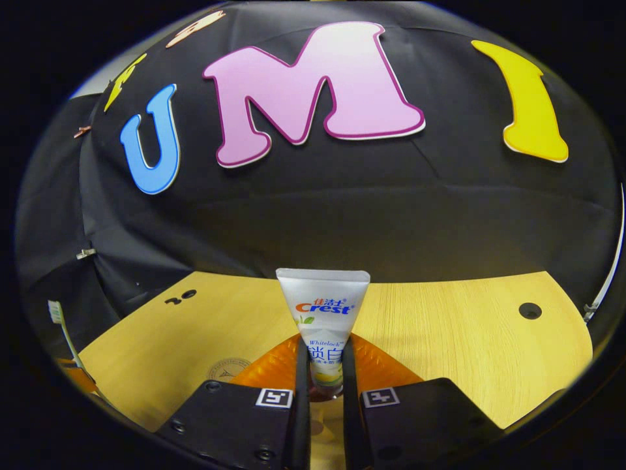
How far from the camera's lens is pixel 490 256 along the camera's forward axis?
11.97 inches

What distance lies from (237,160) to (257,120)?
0.308ft

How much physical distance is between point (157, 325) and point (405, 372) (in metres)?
0.619

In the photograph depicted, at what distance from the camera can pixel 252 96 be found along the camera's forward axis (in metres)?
0.280

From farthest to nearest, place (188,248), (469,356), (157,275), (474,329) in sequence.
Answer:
1. (157,275)
2. (188,248)
3. (474,329)
4. (469,356)

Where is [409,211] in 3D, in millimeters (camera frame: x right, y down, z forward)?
(159, -44, 319)

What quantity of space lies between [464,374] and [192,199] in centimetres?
64.4

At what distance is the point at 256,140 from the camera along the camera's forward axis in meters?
0.321

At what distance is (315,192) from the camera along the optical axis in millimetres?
351

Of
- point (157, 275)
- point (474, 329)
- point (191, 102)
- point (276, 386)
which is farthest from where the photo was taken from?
point (157, 275)

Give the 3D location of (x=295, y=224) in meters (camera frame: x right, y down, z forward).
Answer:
(-0.035, -0.024, 0.405)

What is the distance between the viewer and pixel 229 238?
492mm

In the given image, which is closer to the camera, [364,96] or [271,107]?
[364,96]

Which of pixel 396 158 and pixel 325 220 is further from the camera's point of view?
pixel 325 220

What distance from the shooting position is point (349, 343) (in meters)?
0.115

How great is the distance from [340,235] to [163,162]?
0.472m

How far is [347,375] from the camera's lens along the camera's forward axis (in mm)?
81

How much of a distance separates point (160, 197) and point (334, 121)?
509 mm

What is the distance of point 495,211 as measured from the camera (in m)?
0.259

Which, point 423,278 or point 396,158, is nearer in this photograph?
point 396,158

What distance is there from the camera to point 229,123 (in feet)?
1.032

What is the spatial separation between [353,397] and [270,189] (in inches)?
14.49

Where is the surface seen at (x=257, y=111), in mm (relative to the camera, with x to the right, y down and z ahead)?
(-97, -239, 293)
